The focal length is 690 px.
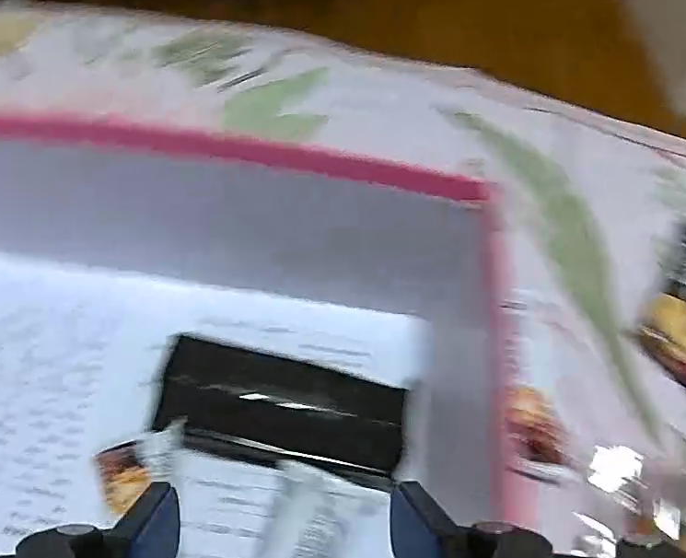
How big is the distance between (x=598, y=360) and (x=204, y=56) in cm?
33.5

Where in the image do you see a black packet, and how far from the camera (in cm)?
[284,414], 31.2 cm

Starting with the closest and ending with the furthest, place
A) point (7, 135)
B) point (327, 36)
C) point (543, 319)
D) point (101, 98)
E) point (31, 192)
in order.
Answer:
point (7, 135)
point (31, 192)
point (543, 319)
point (101, 98)
point (327, 36)

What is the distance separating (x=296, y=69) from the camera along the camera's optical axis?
48.1 centimetres

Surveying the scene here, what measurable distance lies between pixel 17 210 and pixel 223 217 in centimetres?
10.6

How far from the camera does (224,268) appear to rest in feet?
1.123

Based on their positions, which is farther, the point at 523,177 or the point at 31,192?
the point at 523,177

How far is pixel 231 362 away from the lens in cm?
32.0

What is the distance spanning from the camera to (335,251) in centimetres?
32.5

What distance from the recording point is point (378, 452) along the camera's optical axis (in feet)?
1.018

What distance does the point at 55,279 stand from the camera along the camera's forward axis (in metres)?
0.344

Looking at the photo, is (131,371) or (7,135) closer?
(7,135)

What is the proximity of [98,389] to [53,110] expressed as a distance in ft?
0.695

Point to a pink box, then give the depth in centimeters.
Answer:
(177, 138), 27.8 centimeters

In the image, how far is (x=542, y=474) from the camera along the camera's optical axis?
1.076ft

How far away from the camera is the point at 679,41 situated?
131.7 centimetres

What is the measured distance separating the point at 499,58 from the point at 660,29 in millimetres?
451

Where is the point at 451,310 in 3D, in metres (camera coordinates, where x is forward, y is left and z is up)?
(0.319, -0.051, -0.014)

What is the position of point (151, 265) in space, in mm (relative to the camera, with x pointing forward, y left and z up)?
(345, 98, 8)
